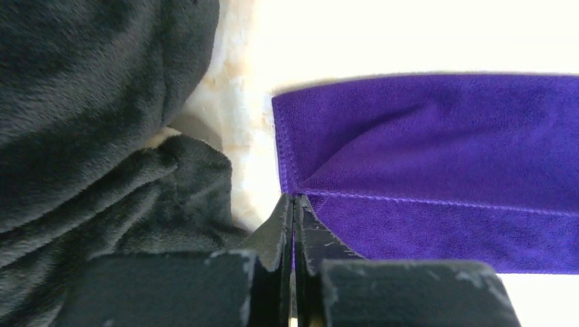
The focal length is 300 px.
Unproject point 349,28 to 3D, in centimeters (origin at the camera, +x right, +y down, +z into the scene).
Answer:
(3.7, -9.2, 19.8)

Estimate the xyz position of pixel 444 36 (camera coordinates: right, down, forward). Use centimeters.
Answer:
(10.3, -8.7, 20.0)

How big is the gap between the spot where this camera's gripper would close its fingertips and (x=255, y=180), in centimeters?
9.0

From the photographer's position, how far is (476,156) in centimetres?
20.6

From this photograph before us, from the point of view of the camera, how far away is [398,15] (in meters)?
0.196

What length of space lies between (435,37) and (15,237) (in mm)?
241

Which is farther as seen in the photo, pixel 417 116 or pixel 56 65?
pixel 417 116

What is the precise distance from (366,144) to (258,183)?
9.0 cm

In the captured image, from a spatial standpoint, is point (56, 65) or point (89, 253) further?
point (89, 253)

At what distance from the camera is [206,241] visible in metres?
0.192

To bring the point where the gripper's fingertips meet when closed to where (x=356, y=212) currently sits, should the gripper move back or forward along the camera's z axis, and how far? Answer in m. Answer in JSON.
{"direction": "forward", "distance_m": 0.072}

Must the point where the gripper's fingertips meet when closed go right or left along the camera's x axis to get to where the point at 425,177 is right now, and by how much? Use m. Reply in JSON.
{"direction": "right", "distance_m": 0.089}

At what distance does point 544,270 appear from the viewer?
0.243m

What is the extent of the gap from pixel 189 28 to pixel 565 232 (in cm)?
30.9

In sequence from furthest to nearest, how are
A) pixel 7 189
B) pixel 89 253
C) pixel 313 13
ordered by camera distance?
1. pixel 313 13
2. pixel 89 253
3. pixel 7 189

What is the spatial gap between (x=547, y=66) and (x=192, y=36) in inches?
9.35

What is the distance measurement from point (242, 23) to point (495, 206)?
221 millimetres

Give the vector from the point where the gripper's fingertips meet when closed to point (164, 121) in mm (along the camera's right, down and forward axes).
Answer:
(-69, -42, 8)

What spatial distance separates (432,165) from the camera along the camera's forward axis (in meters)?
0.201

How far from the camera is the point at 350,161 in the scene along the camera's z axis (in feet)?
0.624

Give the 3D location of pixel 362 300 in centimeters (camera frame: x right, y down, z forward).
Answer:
(0.7, 1.4, 3.1)

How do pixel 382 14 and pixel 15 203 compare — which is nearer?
pixel 15 203

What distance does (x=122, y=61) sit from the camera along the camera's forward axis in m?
0.119

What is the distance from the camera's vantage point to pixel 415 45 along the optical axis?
0.202 m

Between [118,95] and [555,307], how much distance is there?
1.285ft

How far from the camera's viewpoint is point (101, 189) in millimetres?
124

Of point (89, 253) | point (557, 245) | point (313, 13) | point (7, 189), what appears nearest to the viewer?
point (7, 189)
